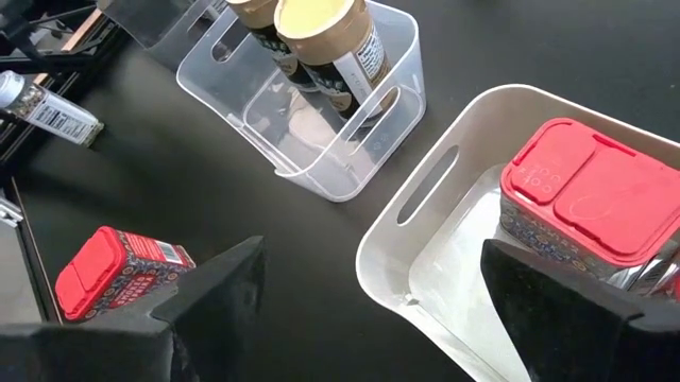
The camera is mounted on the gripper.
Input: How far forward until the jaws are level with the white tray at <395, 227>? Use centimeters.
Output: around 8.7 cm
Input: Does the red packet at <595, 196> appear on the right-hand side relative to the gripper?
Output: yes
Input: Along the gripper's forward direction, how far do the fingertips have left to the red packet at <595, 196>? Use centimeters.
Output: around 4.2 cm
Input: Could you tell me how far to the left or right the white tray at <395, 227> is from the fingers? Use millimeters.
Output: right: 19 mm
